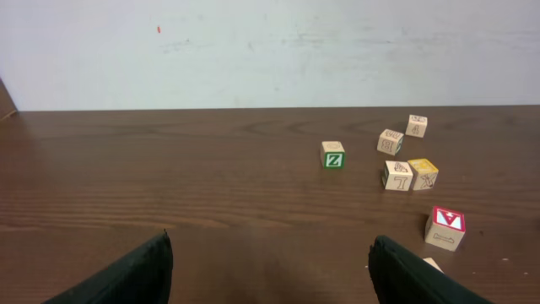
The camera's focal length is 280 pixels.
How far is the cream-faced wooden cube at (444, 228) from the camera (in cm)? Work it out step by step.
Real size ≈ 4.1 cm
Opposite edges: (439, 246), (451, 210)
Size in the image = √((451 - 439)² + (246 - 210)²) = 38 px
Depth = focal length · real size / size in the image = 280 · 4.1 / 38 = 30.2 cm
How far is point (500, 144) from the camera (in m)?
0.472
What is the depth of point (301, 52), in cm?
54.9
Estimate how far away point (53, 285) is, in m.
0.255
